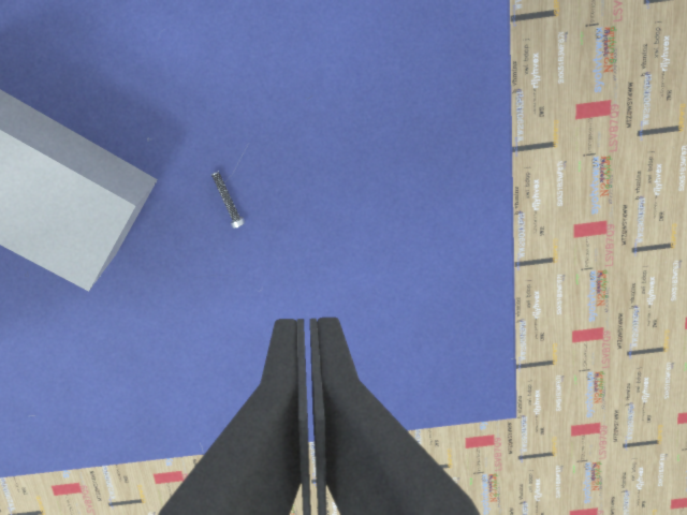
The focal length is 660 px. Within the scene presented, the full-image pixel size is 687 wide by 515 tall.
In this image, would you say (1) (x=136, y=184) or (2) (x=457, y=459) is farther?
(2) (x=457, y=459)

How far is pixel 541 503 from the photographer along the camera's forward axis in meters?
1.216

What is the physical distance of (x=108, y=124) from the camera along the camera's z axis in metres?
0.332

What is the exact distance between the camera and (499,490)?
1.199 metres

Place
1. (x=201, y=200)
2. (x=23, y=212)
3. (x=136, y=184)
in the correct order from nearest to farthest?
(x=23, y=212) → (x=136, y=184) → (x=201, y=200)

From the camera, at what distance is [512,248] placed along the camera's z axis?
372 mm

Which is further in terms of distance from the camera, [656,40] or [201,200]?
[656,40]

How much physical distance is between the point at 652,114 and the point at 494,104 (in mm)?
752

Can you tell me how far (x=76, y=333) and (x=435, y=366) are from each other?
0.686 feet

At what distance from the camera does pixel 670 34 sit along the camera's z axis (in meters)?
0.950

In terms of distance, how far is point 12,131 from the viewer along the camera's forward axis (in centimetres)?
28.4

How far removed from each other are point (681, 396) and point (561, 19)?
2.179 feet

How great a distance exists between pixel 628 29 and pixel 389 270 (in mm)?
754

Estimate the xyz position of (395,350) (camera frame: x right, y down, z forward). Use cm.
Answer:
(3.0, 5.4, 38.8)

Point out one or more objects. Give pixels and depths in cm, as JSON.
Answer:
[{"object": "bolt", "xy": [228, 201], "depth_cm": 34.5}]

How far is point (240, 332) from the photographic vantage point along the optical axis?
377 millimetres

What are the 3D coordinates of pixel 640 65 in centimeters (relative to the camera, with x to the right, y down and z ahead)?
(41.8, -27.1, 96.2)

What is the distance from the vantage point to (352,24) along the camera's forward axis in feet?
1.066
